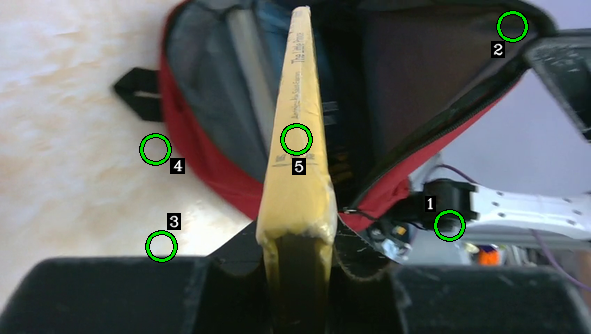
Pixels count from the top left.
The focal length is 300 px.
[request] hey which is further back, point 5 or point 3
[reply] Point 3.
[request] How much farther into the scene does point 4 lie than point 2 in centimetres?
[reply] Around 10.2 centimetres.
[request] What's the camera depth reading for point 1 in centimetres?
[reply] Around 50.1 centimetres.
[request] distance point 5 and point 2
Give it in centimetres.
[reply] Around 21.2 centimetres.
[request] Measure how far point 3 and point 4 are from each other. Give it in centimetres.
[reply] Around 9.9 centimetres.
